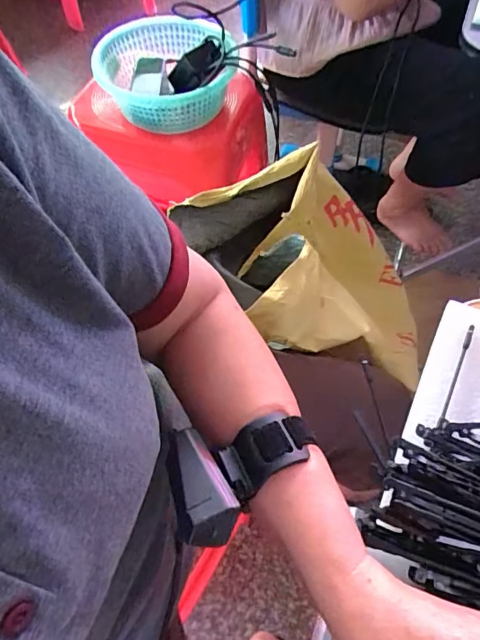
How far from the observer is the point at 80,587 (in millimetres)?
203

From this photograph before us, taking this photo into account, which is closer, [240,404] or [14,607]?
[14,607]

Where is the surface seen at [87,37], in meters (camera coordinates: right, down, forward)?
(-0.669, -1.243, 1.989)

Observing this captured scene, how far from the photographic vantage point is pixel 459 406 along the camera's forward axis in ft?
1.097

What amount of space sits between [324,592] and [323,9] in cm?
91.4

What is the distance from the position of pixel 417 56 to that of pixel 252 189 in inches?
14.04

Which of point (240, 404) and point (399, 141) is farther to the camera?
point (399, 141)

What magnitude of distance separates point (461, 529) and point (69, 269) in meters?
0.254

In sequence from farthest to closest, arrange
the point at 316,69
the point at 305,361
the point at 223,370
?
the point at 316,69 > the point at 305,361 > the point at 223,370

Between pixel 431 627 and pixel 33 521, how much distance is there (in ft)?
0.619

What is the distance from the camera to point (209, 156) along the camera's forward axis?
0.768 metres

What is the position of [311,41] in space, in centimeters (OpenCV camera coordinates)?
(13.7, -53.7, 87.4)

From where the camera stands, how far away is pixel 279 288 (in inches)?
21.58

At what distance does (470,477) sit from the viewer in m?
0.274

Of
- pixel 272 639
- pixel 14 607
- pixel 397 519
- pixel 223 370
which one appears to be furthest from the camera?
pixel 272 639

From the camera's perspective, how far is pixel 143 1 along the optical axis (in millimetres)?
2037

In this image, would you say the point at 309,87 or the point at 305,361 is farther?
the point at 309,87

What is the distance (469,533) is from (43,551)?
225 millimetres

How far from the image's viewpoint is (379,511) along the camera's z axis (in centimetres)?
28.0

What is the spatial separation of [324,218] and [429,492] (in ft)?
1.739

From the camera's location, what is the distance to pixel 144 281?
0.911 feet

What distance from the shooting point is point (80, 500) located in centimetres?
20.2

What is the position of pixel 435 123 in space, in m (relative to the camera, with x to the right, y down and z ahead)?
(0.357, -0.361, 0.829)
